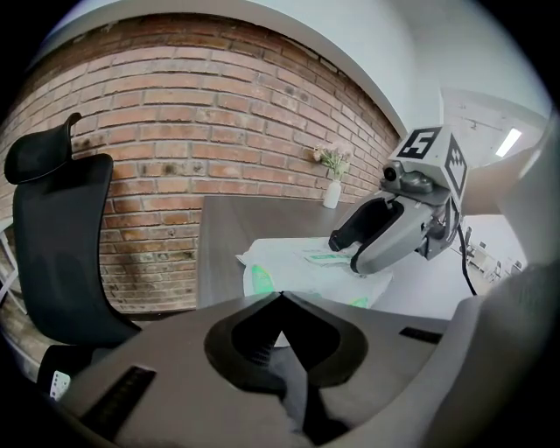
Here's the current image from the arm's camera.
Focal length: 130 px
Tell me which of the point at <198, 217> and the point at <217, 226> is more distant from the lens. Answer in a sentence. Answer: The point at <198, 217> is more distant.
Say how far the point at <198, 217> is from the point at <192, 264>. Give it in millimeters. No need to be exact. Tell me briefly. Answer: Straight line: 236 millimeters.
Checking: how far is the point at <239, 164> from my camera right now in millimeters? No need to be exact. Answer in a sentence. Answer: It's roughly 440 millimeters from the lens.
Let me know the depth of the point at <306, 131>. Give it in millimeters. No need to be exact. Tell me briefly. Answer: Approximately 493 millimeters.
Camera distance of the point at <182, 303> in millimeters? No need to be exact. Tell me briefly. Answer: About 578 millimeters from the camera.
Tell me the distance between the camera and the point at <275, 204>. Give it in millimeters. No need to be exact. Tell me briefly. Answer: 468 millimeters.
Can you tell if the point at <192, 264> is more than 310 millimeters away from the camera? Write 1 for yes and 0 for no. Answer: 1
